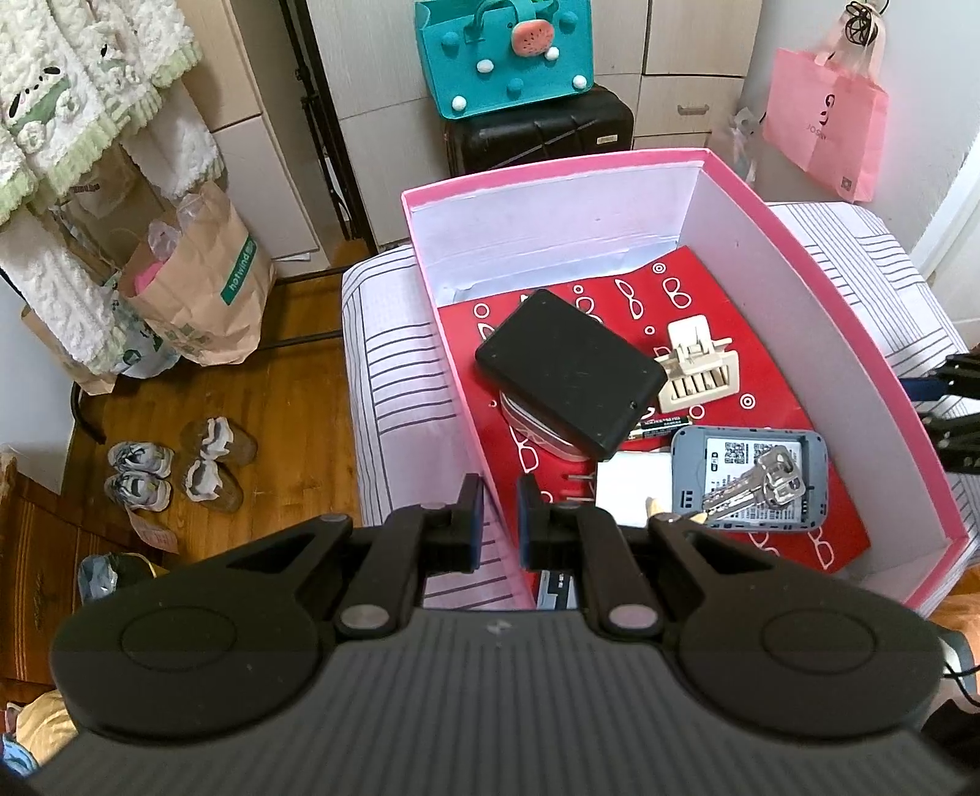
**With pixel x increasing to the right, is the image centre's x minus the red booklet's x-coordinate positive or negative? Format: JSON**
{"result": "negative"}

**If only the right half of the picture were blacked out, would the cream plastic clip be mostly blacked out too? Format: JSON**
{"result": "yes"}

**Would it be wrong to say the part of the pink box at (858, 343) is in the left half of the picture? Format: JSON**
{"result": "yes"}

